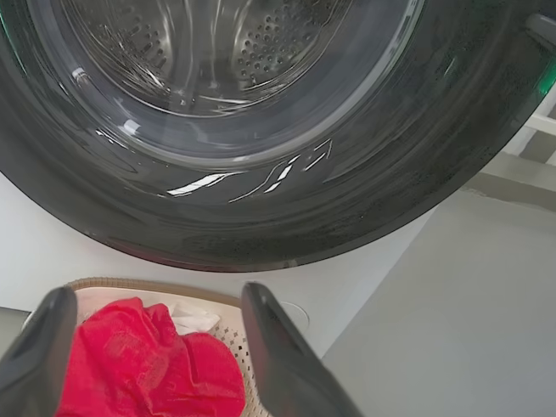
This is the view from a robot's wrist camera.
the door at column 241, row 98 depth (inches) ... 17
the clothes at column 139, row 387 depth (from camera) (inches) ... 16
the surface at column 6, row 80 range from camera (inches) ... 13
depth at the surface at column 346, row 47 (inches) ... 16
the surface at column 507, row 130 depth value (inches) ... 14
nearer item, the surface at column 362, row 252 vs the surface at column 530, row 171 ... surface at column 362, row 252
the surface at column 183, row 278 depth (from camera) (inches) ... 20
